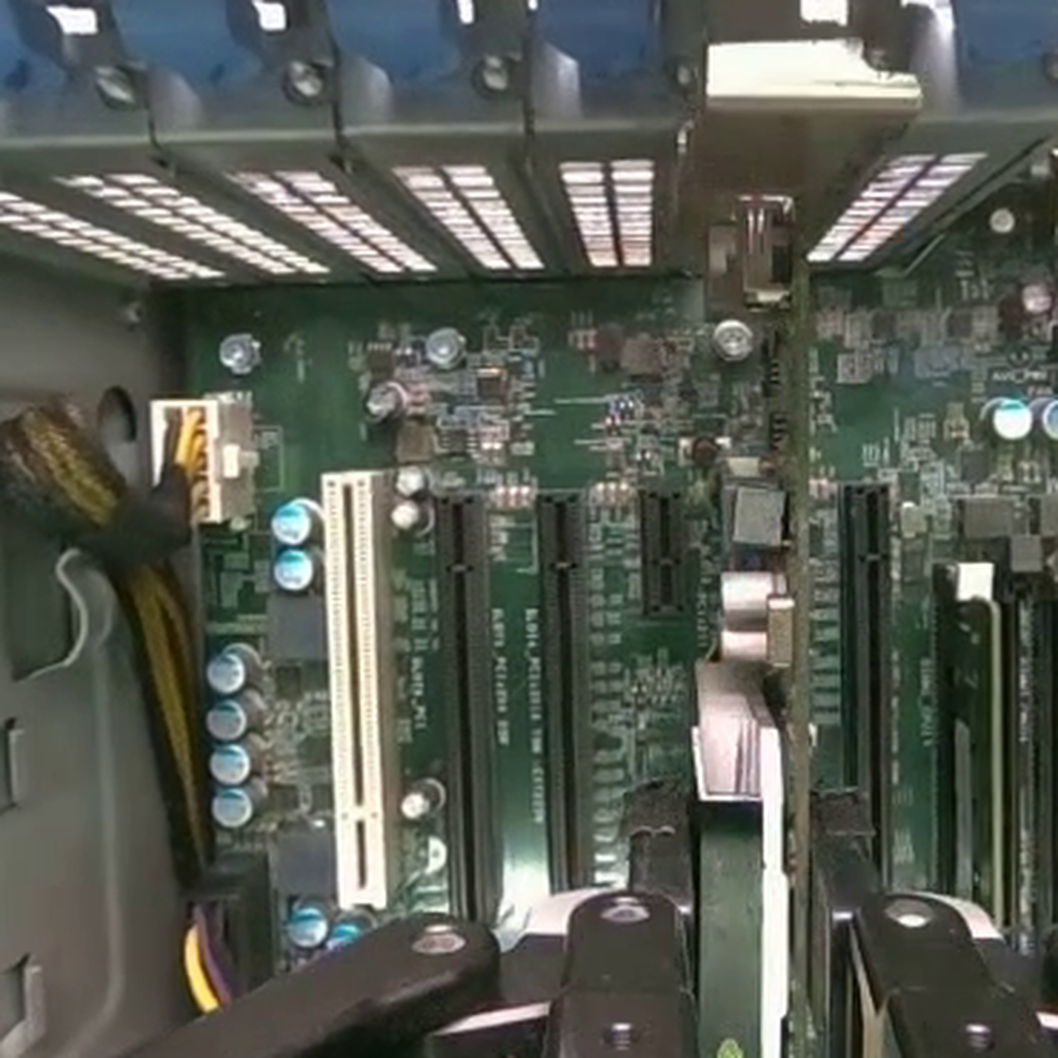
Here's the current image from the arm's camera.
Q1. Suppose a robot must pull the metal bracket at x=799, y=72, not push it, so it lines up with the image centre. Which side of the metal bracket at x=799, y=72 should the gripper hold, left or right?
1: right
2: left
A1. 2

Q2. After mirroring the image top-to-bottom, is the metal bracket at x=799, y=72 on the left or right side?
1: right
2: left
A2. 1

